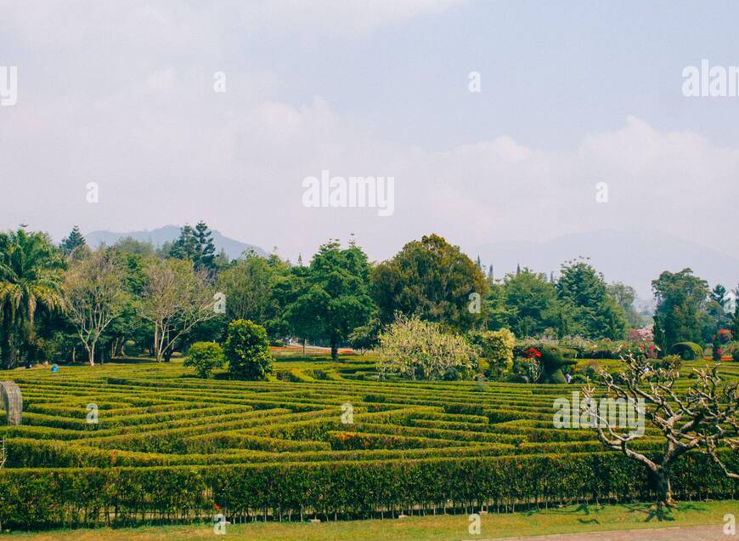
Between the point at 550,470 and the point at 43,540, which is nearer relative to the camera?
the point at 43,540

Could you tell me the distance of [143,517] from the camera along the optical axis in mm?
19899

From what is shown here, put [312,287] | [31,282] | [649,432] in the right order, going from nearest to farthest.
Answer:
[649,432], [31,282], [312,287]

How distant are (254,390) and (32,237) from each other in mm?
33060

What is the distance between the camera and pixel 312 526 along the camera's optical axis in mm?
19819

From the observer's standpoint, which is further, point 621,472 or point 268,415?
point 268,415

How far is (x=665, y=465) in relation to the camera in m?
22.3

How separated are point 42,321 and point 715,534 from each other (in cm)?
5990

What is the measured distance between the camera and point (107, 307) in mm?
65380

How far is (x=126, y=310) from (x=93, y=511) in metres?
53.2

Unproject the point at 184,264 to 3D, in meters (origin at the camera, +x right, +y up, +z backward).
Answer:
(-21.60, 0.76, -77.73)

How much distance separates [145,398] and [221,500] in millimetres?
14708

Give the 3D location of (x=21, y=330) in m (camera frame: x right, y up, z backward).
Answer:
(-30.09, -5.17, -57.44)

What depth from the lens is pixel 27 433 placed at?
25897 millimetres

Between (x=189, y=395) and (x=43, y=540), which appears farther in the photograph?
(x=189, y=395)

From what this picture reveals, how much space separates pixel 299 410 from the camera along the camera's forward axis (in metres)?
32.5

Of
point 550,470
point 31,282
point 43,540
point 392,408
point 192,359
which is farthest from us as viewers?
point 31,282

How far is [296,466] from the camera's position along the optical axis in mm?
20531

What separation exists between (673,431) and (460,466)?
6582 mm

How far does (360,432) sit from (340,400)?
869cm

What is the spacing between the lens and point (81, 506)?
19.5 metres

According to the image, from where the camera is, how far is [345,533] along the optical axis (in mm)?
19141

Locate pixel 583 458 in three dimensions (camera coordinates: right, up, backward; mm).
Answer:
(6927, -6094, -22435)
